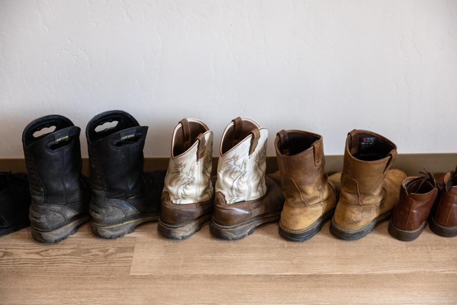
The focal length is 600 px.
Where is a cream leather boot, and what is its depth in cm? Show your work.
Location: (188, 180)
Opposite edges: (180, 238), (195, 119)
Span in the image = √((195 - 180)² + (238 - 119)²) = 120 px
Actual span ≈ 28.6 cm
Depth = focal length × actual span / span in the image = 600 × 28.6 / 120 = 143.0 cm
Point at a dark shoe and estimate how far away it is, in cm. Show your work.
Location: (55, 178)
Opposite edges: (51, 116), (59, 240)
Span in the image = √((59 - 51)² + (240 - 116)²) = 124 px
Actual span ≈ 29.4 cm
Depth = focal length × actual span / span in the image = 600 × 29.4 / 124 = 142.3 cm
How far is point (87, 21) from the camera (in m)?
1.421
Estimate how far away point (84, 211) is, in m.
1.490
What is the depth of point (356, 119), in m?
1.565
